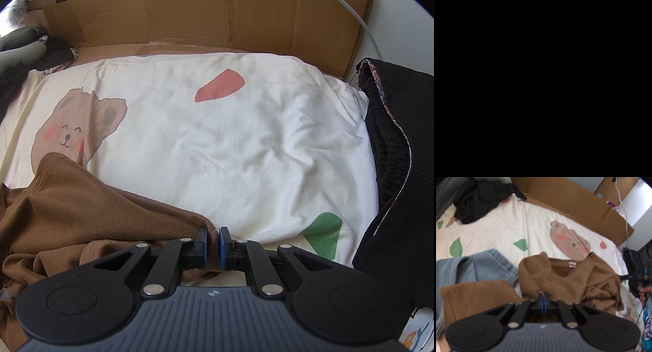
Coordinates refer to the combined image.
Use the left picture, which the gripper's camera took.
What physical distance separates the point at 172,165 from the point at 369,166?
22.9 cm

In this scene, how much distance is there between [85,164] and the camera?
0.715ft

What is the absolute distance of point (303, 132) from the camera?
0.218 metres

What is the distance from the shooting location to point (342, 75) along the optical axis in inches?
10.97

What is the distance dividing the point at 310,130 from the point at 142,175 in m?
0.203

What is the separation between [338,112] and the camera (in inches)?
9.15

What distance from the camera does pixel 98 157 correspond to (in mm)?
223

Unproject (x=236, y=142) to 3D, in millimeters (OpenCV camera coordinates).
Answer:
(23, -47, 220)

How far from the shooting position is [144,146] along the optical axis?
22.7 centimetres

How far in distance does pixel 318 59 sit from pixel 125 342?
1.360 feet

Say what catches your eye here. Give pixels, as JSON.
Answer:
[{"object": "black knit garment", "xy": [401, 163]}]

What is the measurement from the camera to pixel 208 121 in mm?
236

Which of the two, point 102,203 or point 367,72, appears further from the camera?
point 367,72

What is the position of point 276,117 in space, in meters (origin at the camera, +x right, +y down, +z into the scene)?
(0.074, -0.082, 0.232)

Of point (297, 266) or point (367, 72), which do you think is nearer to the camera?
point (297, 266)

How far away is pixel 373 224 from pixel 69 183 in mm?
287

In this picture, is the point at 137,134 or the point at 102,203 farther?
the point at 137,134

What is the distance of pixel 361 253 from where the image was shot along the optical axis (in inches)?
5.61
